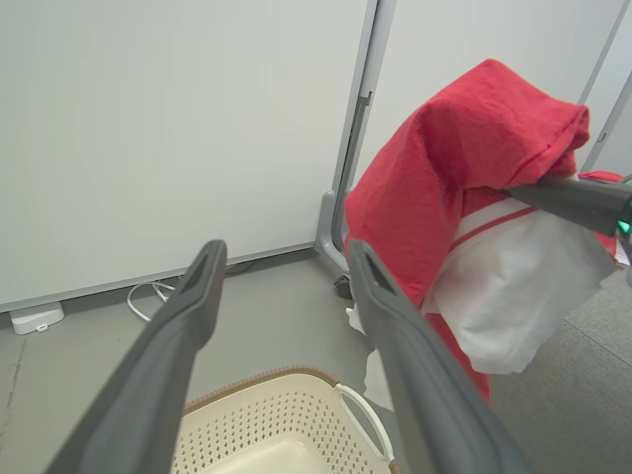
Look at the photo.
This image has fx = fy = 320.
Operator: Guess how far point (273,191) is from the lens. In centimetres, please.
Robot: 79.2 cm
Operator: Let me check the distance from point (91,33) to point (527,48). In centimetres, please.
Robot: 115.6 cm
Operator: Does point (560,154) or point (91,33) sit farther from the camera?
Robot: Point (91,33)
Operator: How far does point (582,26) sit from point (318,212)? In centimetres, please.
Robot: 110.2 cm
